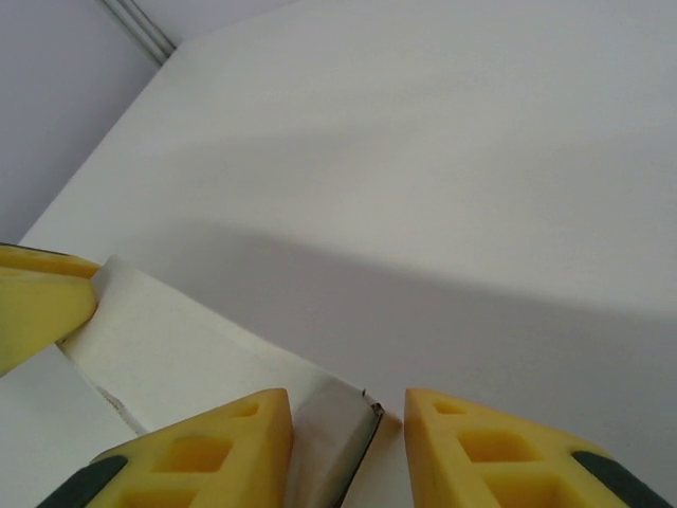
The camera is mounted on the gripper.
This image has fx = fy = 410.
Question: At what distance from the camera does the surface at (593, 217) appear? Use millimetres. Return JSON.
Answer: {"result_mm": 193}

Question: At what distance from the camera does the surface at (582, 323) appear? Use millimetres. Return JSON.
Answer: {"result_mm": 170}

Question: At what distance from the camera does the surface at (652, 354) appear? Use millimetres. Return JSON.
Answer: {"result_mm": 153}

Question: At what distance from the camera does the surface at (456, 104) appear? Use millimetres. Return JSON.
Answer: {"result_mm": 281}

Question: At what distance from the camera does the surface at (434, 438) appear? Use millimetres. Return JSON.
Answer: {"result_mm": 69}

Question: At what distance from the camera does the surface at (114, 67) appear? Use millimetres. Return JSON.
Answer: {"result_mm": 631}

